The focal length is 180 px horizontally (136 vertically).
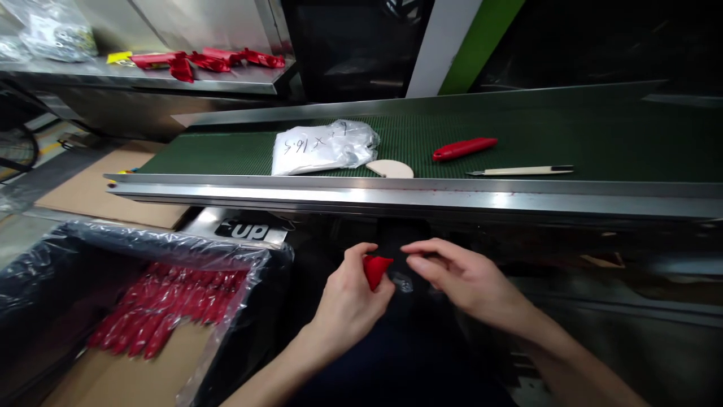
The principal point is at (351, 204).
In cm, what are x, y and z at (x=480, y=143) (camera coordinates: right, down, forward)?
(24.0, -15.1, 33.4)

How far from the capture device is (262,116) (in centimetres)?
55.0

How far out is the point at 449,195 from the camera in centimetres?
29.4

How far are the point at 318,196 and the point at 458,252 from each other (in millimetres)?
241

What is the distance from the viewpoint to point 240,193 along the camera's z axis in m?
0.36

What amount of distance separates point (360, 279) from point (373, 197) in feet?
0.59

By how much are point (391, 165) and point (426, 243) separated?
0.21m

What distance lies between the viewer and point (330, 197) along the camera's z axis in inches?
12.96

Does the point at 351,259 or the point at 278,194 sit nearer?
the point at 351,259

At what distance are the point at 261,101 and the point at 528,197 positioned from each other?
2.352 ft

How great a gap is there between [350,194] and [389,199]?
2.77 inches

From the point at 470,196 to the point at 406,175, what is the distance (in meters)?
0.11

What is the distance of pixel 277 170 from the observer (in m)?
0.37

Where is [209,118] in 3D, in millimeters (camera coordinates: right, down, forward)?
(-455, -366, 576)

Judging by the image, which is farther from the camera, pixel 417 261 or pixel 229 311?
pixel 229 311

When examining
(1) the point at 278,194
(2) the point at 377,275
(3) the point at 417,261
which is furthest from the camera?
(1) the point at 278,194

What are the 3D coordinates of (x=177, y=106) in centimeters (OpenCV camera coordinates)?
(-58.9, -44.4, 61.1)

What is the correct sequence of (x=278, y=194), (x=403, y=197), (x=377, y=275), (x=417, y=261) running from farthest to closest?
(x=278, y=194) → (x=403, y=197) → (x=377, y=275) → (x=417, y=261)

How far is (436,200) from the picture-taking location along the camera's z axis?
297 mm

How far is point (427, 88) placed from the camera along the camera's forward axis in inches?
18.30

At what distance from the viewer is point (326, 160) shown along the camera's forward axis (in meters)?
0.36

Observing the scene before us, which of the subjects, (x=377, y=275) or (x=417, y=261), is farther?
(x=377, y=275)

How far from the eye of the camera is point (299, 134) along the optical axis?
0.41 metres
